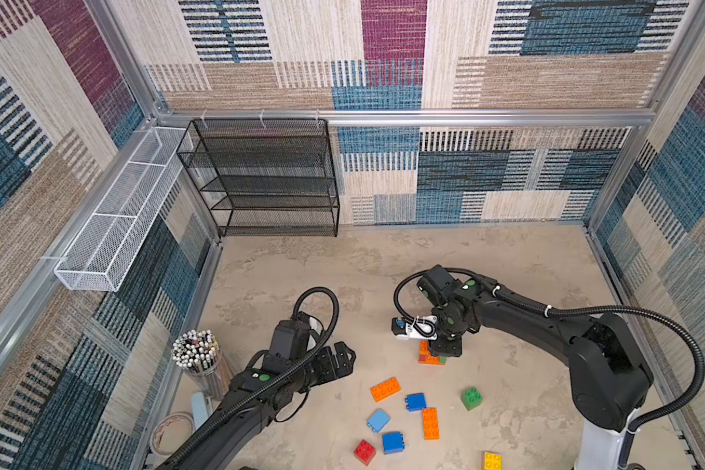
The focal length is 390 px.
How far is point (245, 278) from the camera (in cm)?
112.2
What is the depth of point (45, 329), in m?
0.654
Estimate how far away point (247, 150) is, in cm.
105.1
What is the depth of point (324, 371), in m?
0.754
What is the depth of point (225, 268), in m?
1.142
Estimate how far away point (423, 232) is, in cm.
122.1
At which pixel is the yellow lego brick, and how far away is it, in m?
(493, 465), 0.771 m
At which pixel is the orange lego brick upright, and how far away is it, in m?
(430, 427), 0.850 m
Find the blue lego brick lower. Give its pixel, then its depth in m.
(393, 442), 0.818 m
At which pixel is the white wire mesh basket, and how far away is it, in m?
(107, 245), 0.731 m
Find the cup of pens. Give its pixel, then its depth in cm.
(196, 352), 76.5 cm
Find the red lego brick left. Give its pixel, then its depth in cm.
(364, 452), 78.5 cm
